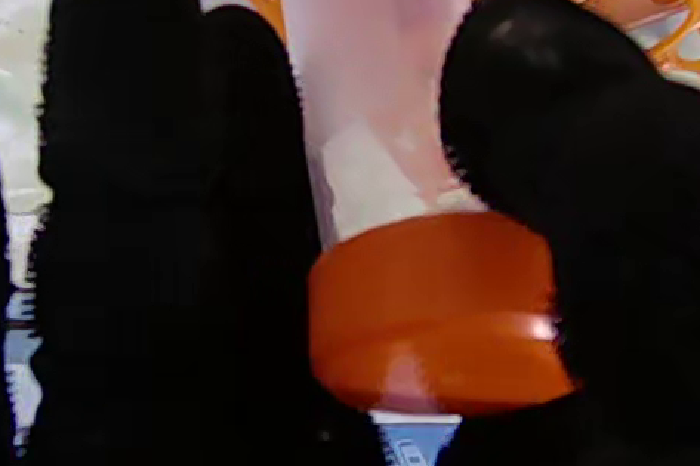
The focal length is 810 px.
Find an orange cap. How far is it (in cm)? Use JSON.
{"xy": [435, 330], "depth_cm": 8.4}
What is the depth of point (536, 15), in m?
0.080
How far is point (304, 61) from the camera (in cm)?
11.3
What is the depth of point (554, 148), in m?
0.071
